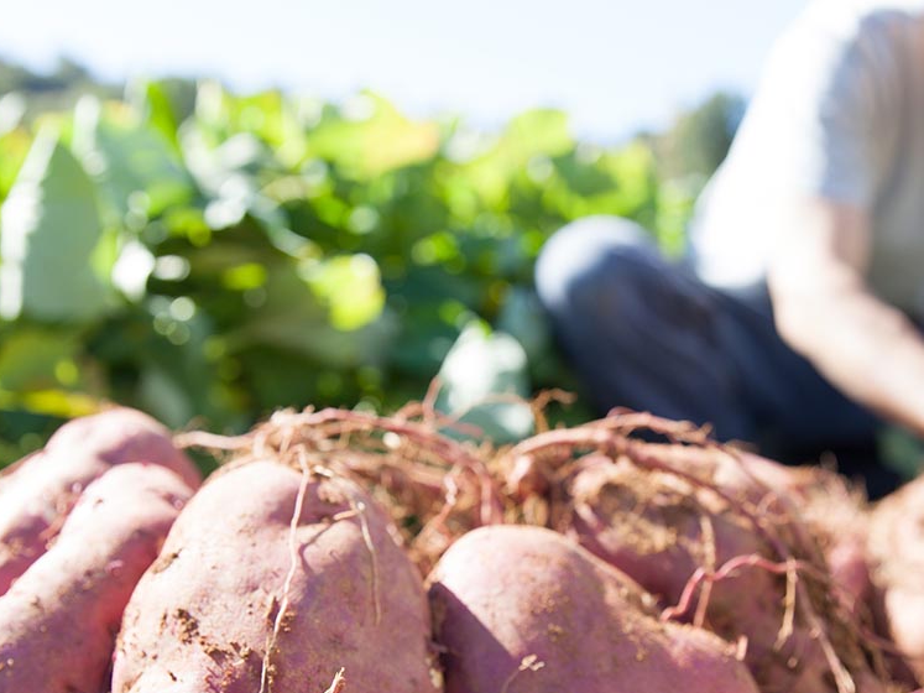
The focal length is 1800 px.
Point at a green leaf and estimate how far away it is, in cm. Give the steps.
Pixel: (52, 240)
Edges: (47, 126), (55, 322)
Apparent size = √((55 - 47)² + (322 - 126)²) = 196 px
Actual size ≈ 12.4 cm
Depth = focal length × actual size / apparent size = 1800 × 12.4 / 196 = 113.9 cm
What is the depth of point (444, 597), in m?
0.774
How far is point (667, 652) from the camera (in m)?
0.764
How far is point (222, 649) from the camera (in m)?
0.730
